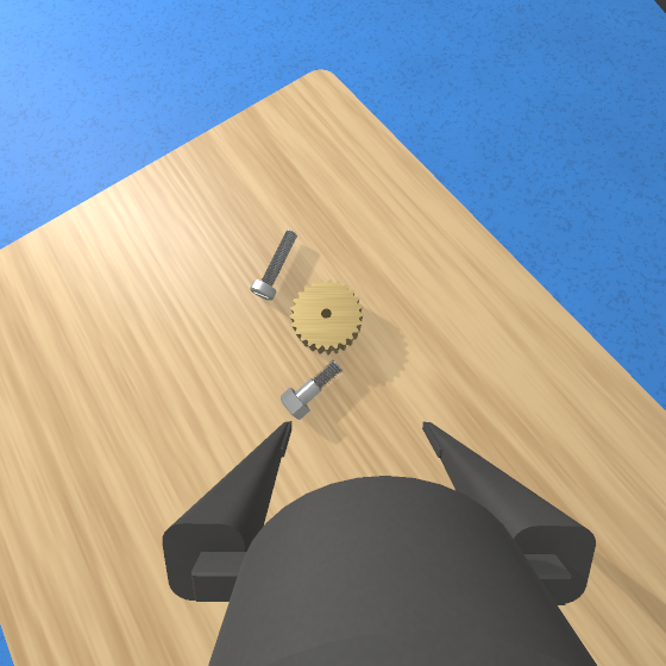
Question: I want to know how far point (458, 201) is from the camera. Use cm. Roughly is fine.
Answer: 24 cm

Question: The bolt at (308, 391) vs point (167, 151): is the first one nearer the camera? Write 1 for yes and 0 for no.
Answer: 1

Question: What's the depth of the gear at (331, 327) in this frame? Use cm. Roughly is fine.
Answer: 20 cm

Question: Let me know the depth of point (42, 310). Use cm. Roughly is fine.
Answer: 23 cm

Question: what depth is point (262, 130) at
Use cm. Roughly is fine.
Answer: 27 cm

Question: The bolt at (308, 391) is how far from the gear at (331, 327)? Use cm. Roughly is fine.
Answer: 5 cm

